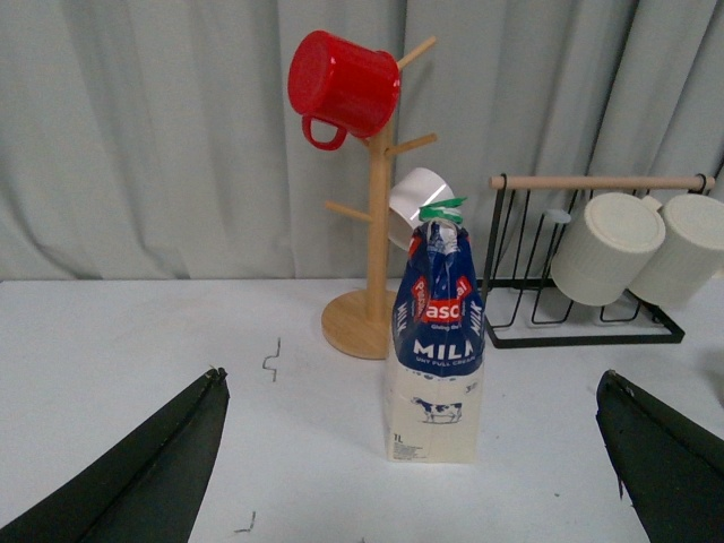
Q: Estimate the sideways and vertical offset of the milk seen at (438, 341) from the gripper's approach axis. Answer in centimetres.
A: 4.2 to the right, 11.8 down
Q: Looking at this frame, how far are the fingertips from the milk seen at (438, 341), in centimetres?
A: 20.6
